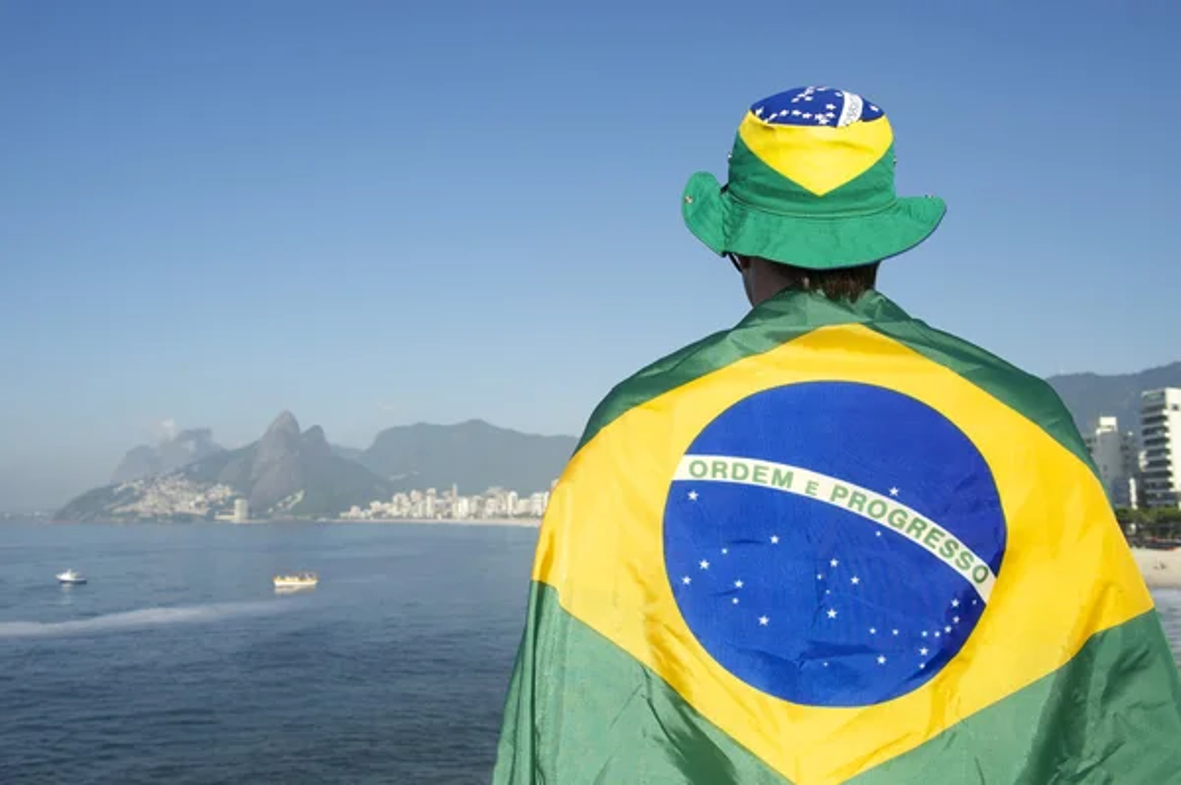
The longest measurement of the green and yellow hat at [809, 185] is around 0.3 m.
